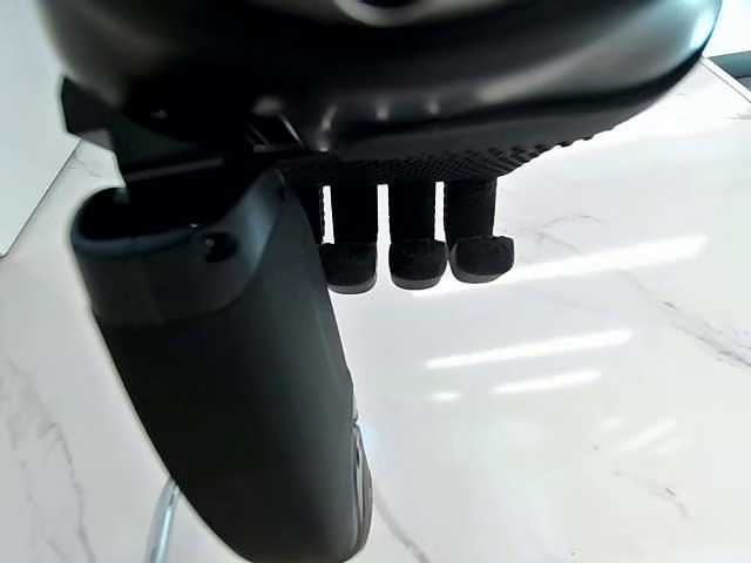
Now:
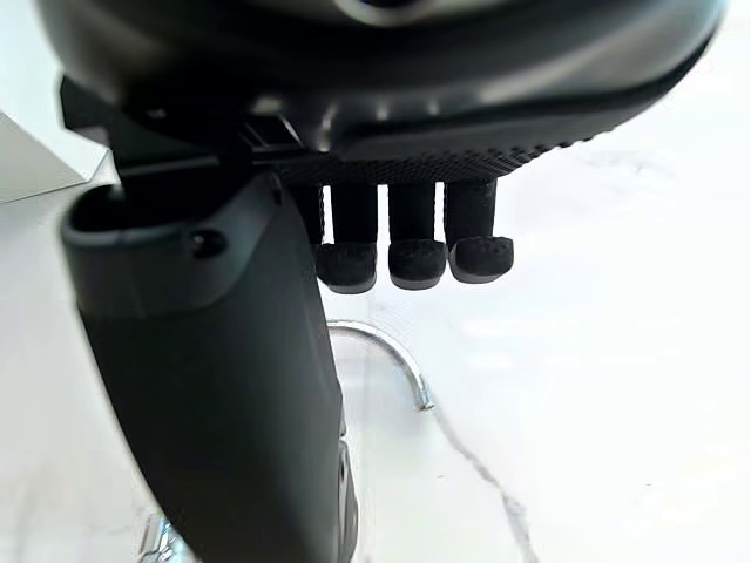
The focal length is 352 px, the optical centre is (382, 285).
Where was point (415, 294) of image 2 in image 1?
[359, 371]
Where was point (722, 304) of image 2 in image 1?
[631, 366]
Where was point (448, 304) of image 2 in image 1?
[391, 379]
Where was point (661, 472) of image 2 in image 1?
[593, 539]
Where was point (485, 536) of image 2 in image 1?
out of view
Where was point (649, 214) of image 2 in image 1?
[563, 282]
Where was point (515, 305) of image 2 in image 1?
[453, 377]
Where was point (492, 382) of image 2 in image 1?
[435, 460]
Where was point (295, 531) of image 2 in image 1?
on the gripper
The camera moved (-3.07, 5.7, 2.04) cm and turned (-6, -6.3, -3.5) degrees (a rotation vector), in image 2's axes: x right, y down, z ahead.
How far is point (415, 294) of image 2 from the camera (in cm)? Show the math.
In image 1: (359, 371)
Lens distortion: small
With the camera's turn undone = (359, 371) rotated by (6, 6.3, 3.5) degrees = (394, 332)
Parallax in y = 332 - 294 = 38 px
Pixels from centre = 332 - 285 = 47 px
Depth = (focal length * move down - pixels from centre * move ahead) / parallax = (352 * 5.7 - 47 * 2.04) / 38 = (2006.4 - 95.88) / 38 = 1910.52 / 38 = 50.3 cm
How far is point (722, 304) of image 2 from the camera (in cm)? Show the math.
In image 1: (631, 366)
Lens distortion: small
With the camera's turn undone = (631, 366) rotated by (6, 6.3, 3.5) degrees = (683, 351)
Parallax in y = 351 - 304 = 47 px
Pixels from centre = 351 - 285 = 66 px
Depth = (focal length * move down - pixels from centre * move ahead) / parallax = (352 * 5.7 - 66 * 2.04) / 47 = (2006.4 - 134.64) / 47 = 1871.76 / 47 = 39.8 cm
